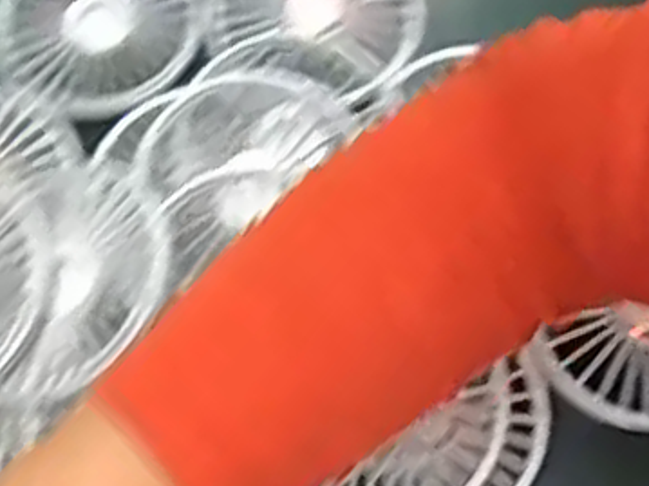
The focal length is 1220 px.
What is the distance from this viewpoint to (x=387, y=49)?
502 millimetres

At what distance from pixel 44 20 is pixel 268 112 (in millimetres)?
121

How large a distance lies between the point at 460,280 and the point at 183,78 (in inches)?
8.45

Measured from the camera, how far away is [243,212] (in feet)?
1.49

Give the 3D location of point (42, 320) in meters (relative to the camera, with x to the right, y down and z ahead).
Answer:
(-0.099, 0.027, 0.431)

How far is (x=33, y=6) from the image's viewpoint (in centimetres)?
52.3

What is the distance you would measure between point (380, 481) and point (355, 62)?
0.544ft

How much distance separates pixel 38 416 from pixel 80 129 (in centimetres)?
12.9

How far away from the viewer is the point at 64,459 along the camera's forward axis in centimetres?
29.7

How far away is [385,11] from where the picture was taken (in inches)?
20.23

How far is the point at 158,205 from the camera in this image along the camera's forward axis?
0.44 m

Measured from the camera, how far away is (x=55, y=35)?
0.52m

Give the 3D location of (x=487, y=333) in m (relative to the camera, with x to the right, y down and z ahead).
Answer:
(0.044, 0.024, 0.339)

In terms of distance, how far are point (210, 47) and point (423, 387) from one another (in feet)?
0.75

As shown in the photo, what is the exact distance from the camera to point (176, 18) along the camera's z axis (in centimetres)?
51.8

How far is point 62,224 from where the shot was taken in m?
0.45

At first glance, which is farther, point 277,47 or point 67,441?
point 277,47

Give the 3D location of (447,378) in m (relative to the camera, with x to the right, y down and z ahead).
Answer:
(0.033, 0.036, 0.337)
